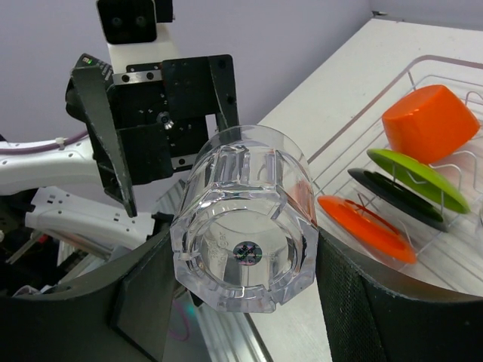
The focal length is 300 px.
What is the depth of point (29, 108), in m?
0.628
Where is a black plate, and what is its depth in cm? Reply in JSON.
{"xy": [392, 197], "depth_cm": 35.7}
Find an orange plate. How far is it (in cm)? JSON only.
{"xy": [366, 226], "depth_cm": 35.8}
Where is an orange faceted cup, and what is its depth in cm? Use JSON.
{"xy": [430, 121], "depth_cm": 39.5}
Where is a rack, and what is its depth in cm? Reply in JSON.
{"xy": [355, 128], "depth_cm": 61.3}
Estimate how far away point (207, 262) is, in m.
0.123
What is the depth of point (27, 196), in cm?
44.8
